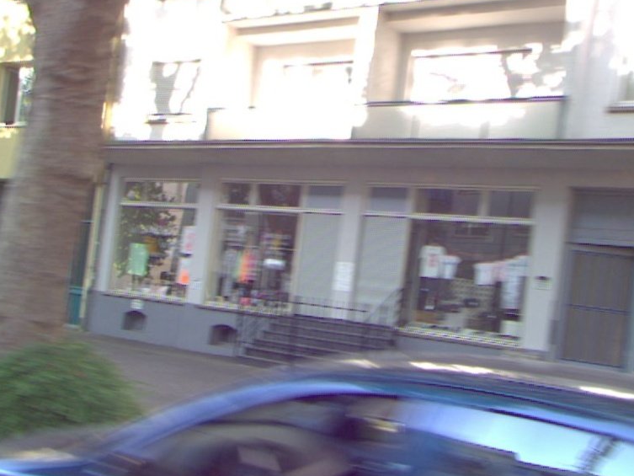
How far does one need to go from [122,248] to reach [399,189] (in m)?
8.85

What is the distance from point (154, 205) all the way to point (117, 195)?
139cm

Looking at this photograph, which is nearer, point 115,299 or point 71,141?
point 71,141

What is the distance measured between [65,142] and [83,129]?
261 millimetres

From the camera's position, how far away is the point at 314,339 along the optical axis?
17.4 meters

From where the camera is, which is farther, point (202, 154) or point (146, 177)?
point (146, 177)

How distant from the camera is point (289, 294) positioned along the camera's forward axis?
63.8 feet

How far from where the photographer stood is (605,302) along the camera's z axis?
15.5 meters

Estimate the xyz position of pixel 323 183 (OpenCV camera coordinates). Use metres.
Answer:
(0.15, -1.15, 18.74)

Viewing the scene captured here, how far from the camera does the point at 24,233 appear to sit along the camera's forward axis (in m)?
7.91

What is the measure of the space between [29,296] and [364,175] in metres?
11.1

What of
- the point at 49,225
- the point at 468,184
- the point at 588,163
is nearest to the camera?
the point at 49,225

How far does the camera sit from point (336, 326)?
17741mm

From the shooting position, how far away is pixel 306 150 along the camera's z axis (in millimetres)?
17361

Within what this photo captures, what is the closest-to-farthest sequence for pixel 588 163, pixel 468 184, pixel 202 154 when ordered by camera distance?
pixel 588 163
pixel 468 184
pixel 202 154

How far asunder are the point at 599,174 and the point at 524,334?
3.13 meters

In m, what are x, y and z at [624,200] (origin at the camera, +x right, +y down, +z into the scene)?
(5.64, -0.65, 15.35)

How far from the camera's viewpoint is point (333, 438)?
3865mm

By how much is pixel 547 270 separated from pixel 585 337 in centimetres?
139

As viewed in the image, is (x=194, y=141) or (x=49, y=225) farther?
(x=194, y=141)

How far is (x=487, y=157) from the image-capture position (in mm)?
15712

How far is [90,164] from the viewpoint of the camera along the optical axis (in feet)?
27.1

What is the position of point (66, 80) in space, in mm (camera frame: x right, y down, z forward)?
(-2366, -1424, 8044)
